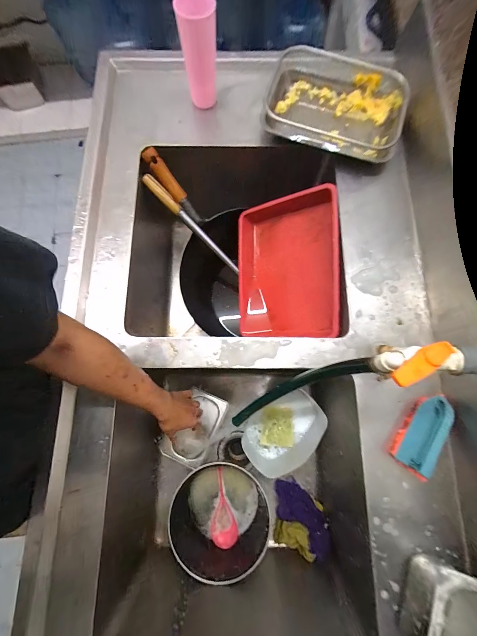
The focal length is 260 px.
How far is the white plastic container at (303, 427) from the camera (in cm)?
63.7
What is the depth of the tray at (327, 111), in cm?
57.9
